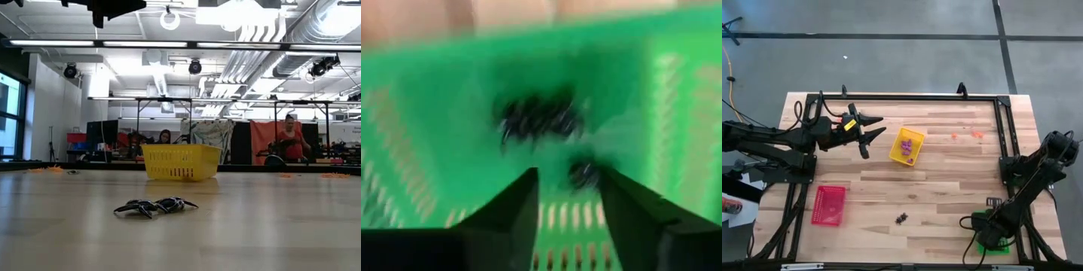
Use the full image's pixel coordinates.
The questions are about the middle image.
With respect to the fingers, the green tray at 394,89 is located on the left.
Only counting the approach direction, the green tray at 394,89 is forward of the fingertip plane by 0.026 metres.
